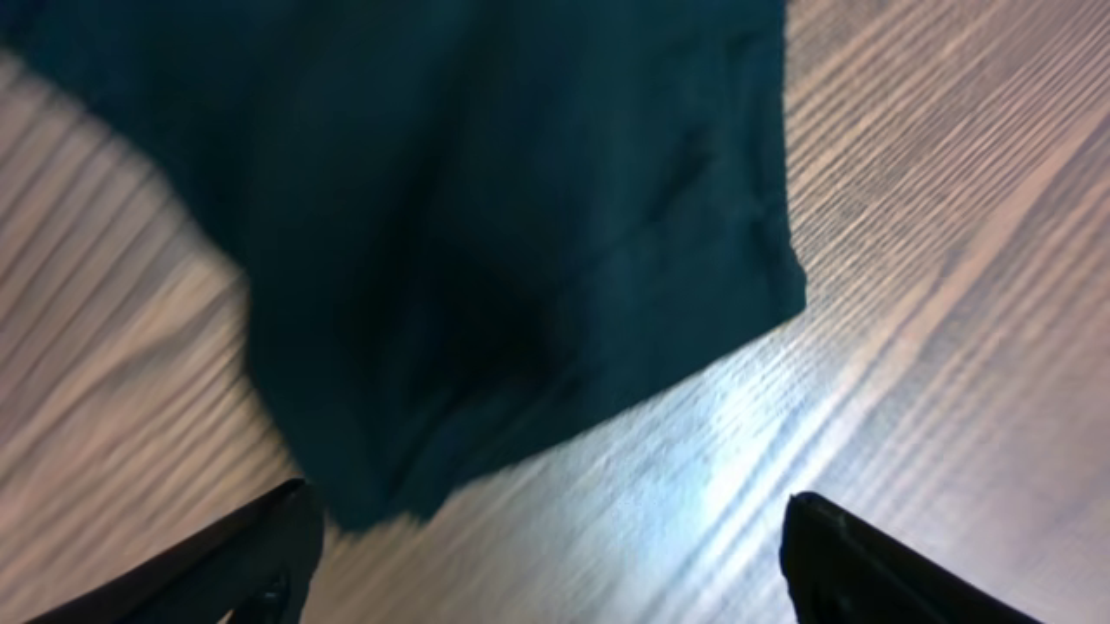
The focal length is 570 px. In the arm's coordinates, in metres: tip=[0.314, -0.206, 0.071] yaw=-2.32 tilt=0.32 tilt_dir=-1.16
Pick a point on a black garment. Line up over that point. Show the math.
Black garment: pixel (479, 175)
Where the gripper would land: (519, 382)
Error right in the picture ≈ -0.012 m
Error up in the picture ≈ 0.061 m
Picture right, in the arm's axes = (cos(yaw), sin(yaw)) = (cos(-2.32), sin(-2.32)) = (-0.681, -0.732)
Picture up, in the arm's axes = (-sin(yaw), cos(yaw)) = (0.732, -0.681)
Move = error right * picture right + error up * picture up = -0.012 * (-0.681, -0.732) + 0.061 * (0.732, -0.681) = (0.053, -0.033) m
New position = tip + move = (0.314, -0.206) + (0.053, -0.033) = (0.367, -0.239) m
Length of the move = sqrt(0.053^2 + (-0.033)^2) = 0.062 m
Lined up before the move (within 0.02 m)? 0.062 >= 0.02, so no
